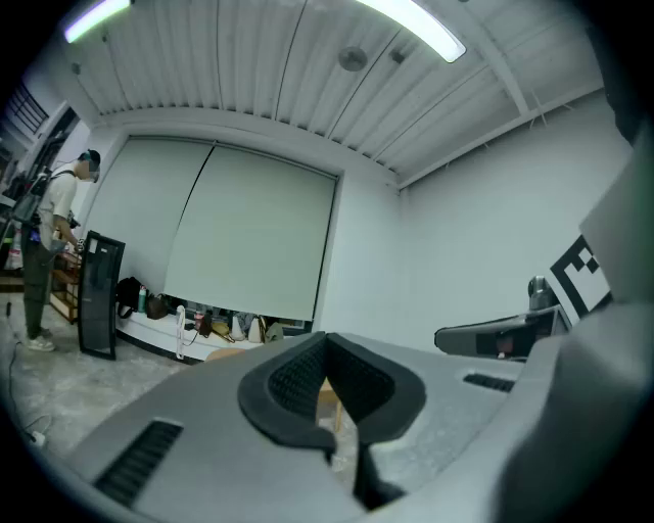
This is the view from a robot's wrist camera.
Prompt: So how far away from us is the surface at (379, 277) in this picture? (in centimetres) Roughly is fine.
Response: 195 cm

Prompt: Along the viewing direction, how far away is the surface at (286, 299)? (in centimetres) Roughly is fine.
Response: 168 cm

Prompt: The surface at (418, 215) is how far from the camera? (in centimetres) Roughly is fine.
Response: 202 cm

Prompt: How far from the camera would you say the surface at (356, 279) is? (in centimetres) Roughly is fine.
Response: 181 cm

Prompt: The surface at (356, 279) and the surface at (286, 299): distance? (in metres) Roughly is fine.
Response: 0.84 m

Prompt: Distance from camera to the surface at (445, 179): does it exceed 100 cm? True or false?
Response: true

